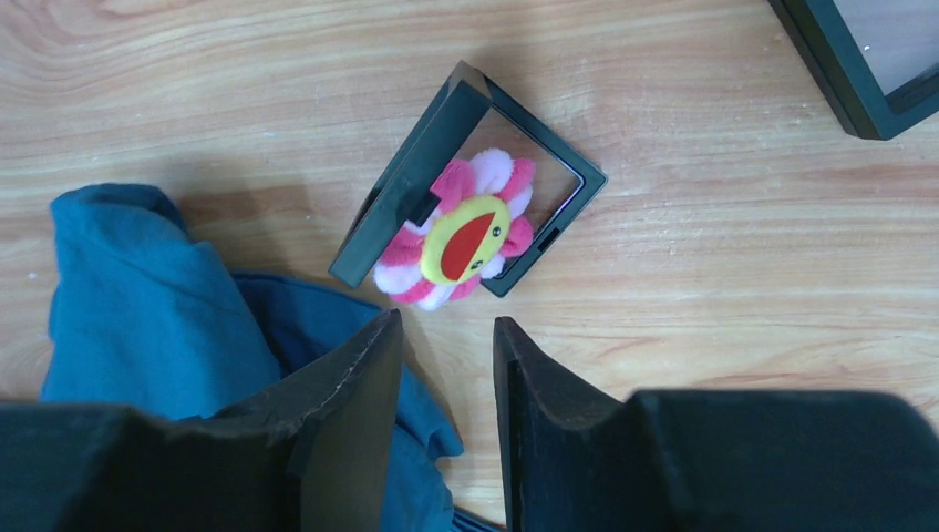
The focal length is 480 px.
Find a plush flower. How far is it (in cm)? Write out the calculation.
Pixel: (447, 254)
Endpoints: (416, 304), (522, 159)
Apparent size = √((522 - 416)² + (304 - 159)²) = 180 px
Physical size ≈ 6.7 cm
Depth = focal length × physical size / apparent size = 480 × 6.7 / 180 = 17.9 cm
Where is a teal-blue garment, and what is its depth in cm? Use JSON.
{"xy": [177, 333], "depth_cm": 16.6}
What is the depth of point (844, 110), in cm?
16.9
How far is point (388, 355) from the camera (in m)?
0.121
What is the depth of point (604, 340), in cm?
22.3
